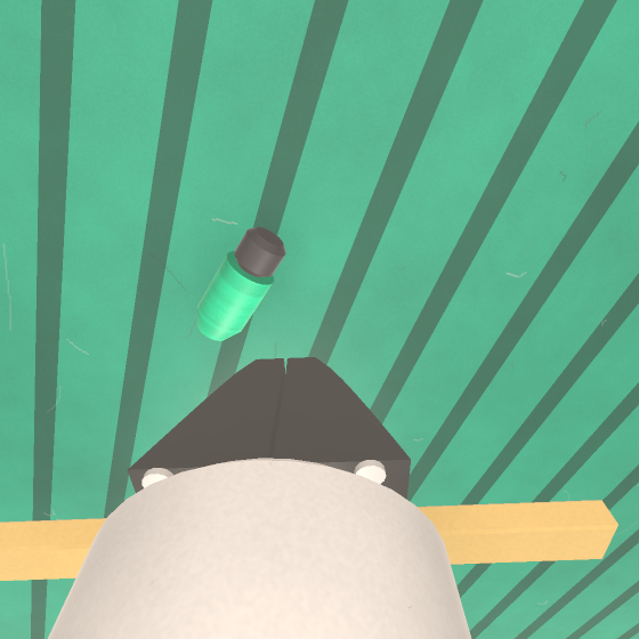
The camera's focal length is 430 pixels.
How far must the jaws travel forward to reach the level of the plug? Tell me briefly.
38 mm or so.
Tell me the horizontal and vertical moves to align the end effector with the plug. Answer in a sentence.
Move 18 mm left and 13 mm up to align with the plug.
Teleop question: on the wrist feed, do I drive up or down to aim at the point at column 512, row 81? Answer in a sentence.
Shift up, then it points at the point at column 512, row 81.
Looking at the image, is the point at column 50, row 353 situated on the gripper's left or right? Answer in a sentence.
It's left for the point at column 50, row 353.
So how far away from us is the point at column 50, row 353 in this picture? Answer in a sentence.
The depth is 186 mm.
How far ahead of the fingertips, in the direction they point, is the point at column 59, row 75? Tell me briefly.
57 mm.
how much do we shift the wrist sideways to center the fingers on the point at column 59, row 75
Tell me briefly.
71 mm left, approximately.
How far forward must the end effector still travel before its fingertips draw even with the point at column 512, row 81? Tell me briefly.
57 mm in the pointing direction.
